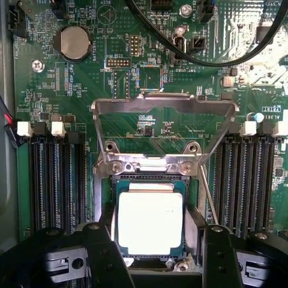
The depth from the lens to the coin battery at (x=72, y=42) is 5.7 in.
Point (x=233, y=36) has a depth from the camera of 6.1 in.
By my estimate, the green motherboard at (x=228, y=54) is 6.1 in from the camera.
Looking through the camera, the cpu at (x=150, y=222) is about 5.6 in away.
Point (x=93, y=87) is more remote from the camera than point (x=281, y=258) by 2.6 in.
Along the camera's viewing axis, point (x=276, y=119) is 6.4 in out.
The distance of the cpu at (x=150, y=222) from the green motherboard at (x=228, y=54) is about 4.6 in.
